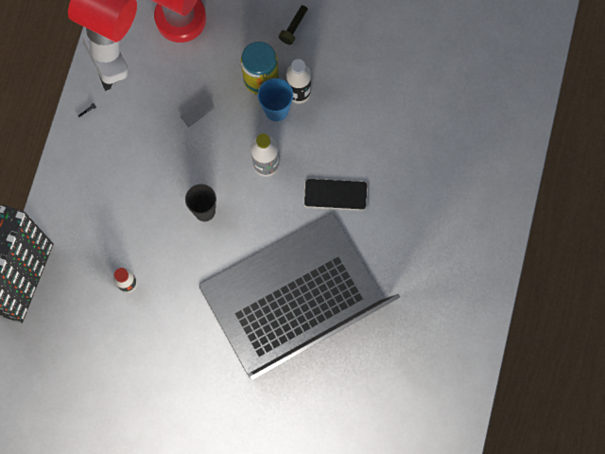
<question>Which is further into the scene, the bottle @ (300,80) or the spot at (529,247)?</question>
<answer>spot at (529,247)</answer>
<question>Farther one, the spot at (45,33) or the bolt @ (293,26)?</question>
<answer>spot at (45,33)</answer>
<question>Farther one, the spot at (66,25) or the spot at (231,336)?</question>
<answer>spot at (66,25)</answer>
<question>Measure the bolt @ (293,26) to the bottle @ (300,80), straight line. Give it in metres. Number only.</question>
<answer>0.20</answer>
